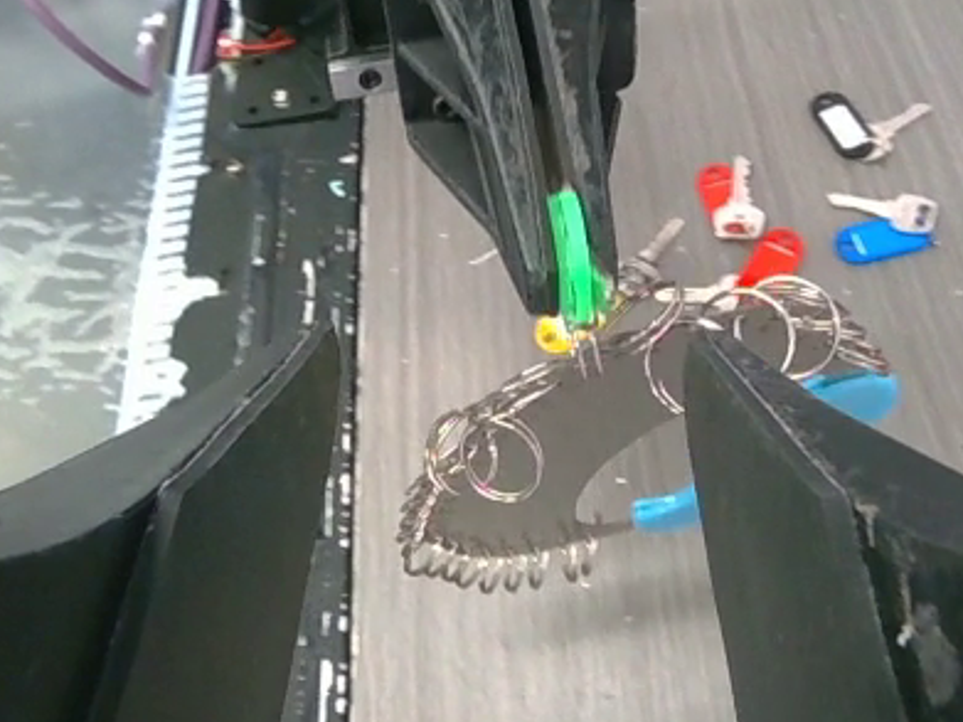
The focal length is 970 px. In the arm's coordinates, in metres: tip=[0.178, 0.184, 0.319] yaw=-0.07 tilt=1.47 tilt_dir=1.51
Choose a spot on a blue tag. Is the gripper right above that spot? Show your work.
Blue tag: at (873, 240)
Spot straight below the gripper: (616, 682)
Error right in the picture ≈ 0.140 m
Error up in the picture ≈ 0.200 m
Picture right, in the arm's axes = (cos(yaw), sin(yaw)) = (cos(-0.07), sin(-0.07)) = (0.998, -0.070)
Picture up, in the arm's axes = (-sin(yaw), cos(yaw)) = (0.070, 0.998)
Move = error right · picture right + error up · picture up = 0.140 · (0.998, -0.070) + 0.200 · (0.070, 0.998) = (0.154, 0.190) m
New position = tip + move = (0.178, 0.184) + (0.154, 0.190) = (0.332, 0.374) m
Distance to move = √(0.154² + 0.190²) = 0.245 m
Lined up (within 0.02 m)? 0.245 ≥ 0.02, so no
